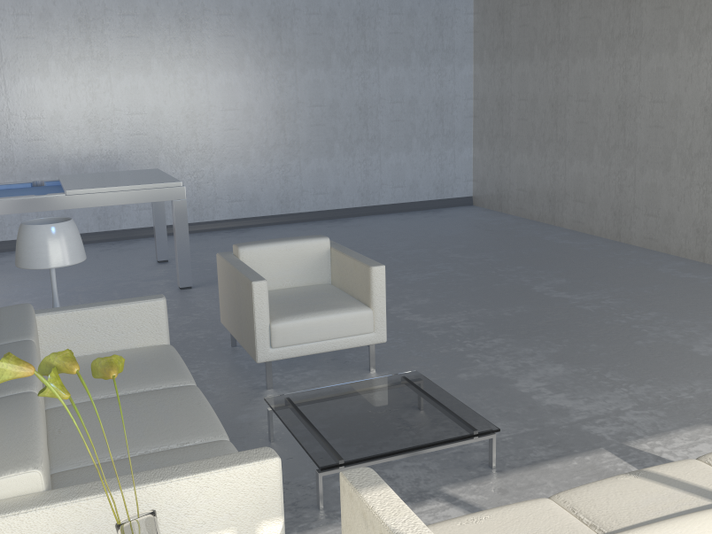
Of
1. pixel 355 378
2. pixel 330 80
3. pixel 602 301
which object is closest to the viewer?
pixel 355 378

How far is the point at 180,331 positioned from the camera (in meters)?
5.14

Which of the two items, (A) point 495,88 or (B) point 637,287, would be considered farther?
(A) point 495,88

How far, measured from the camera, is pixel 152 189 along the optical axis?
594cm

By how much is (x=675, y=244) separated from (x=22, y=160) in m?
6.21

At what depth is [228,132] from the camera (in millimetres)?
8483

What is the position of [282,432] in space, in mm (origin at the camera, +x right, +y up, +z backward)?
(-337, -763, -3630)

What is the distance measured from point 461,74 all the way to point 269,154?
8.48ft

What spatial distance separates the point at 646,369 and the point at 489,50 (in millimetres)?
5734

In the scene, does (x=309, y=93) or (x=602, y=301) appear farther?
(x=309, y=93)

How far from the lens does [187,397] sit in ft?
10.1

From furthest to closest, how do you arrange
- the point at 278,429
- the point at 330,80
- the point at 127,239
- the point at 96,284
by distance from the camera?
the point at 330,80, the point at 127,239, the point at 96,284, the point at 278,429

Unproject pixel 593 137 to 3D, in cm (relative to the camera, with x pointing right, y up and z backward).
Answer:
(231, 126, -766)

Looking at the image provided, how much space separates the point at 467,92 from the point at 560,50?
5.65ft

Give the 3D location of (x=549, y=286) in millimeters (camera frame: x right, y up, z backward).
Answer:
(1467, -147, -6002)

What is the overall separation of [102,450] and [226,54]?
20.8 feet

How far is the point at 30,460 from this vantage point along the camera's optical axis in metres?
2.00

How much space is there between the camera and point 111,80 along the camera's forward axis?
7.90 m

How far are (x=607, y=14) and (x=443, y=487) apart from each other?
5.61 m

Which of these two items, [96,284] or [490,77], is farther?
[490,77]

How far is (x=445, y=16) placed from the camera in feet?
30.2

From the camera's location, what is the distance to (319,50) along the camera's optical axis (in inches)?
342

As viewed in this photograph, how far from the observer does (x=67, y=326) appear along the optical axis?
3.57 m
